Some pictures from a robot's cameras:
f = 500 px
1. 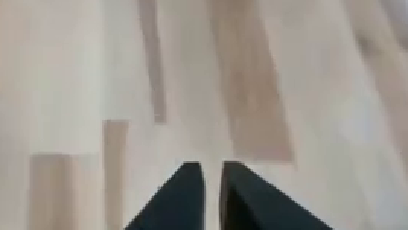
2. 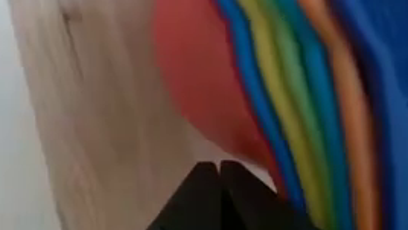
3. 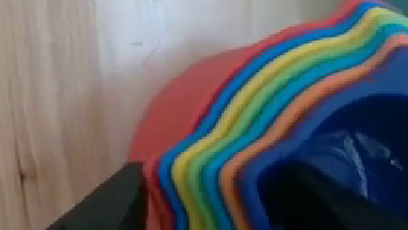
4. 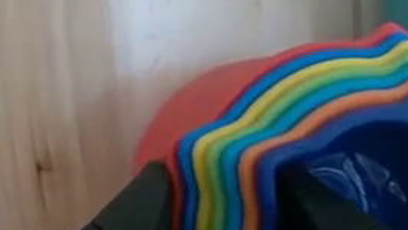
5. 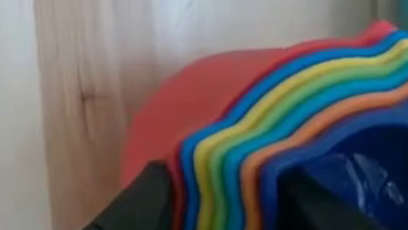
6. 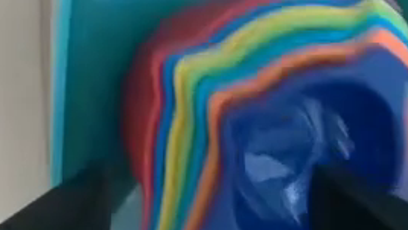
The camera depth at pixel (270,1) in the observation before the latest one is 18.0 cm.
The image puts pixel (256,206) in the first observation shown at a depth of 8.4 cm.
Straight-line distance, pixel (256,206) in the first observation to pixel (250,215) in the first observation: 0.2 cm.
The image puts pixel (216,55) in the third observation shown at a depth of 12.6 cm.
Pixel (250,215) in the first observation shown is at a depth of 8.5 cm.
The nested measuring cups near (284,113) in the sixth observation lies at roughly 11.2 cm from the camera.
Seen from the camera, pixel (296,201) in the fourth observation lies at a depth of 8.6 cm.
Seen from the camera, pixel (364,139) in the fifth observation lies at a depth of 11.4 cm.
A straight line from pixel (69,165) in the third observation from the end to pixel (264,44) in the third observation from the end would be 7.0 cm long.
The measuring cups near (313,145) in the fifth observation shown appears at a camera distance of 9.9 cm.
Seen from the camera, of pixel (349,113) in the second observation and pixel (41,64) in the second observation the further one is pixel (41,64) in the second observation.
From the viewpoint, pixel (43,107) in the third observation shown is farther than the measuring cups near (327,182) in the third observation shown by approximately 2.8 cm.
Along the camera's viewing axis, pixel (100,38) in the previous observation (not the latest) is 15.4 cm out.
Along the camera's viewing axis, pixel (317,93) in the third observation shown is 9.1 cm out.
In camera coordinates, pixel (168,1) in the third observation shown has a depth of 13.3 cm.
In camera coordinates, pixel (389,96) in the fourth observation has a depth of 10.4 cm.
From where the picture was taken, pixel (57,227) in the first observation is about 27.8 cm away.
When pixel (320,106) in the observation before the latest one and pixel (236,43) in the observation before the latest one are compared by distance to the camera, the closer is pixel (320,106) in the observation before the latest one.
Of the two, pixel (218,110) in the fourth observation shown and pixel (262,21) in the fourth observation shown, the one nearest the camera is pixel (218,110) in the fourth observation shown.
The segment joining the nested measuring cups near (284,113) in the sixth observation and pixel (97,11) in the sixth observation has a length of 7.6 cm.
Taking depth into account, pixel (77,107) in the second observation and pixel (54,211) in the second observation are 2.7 cm apart.
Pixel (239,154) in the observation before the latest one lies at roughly 9.6 cm from the camera.
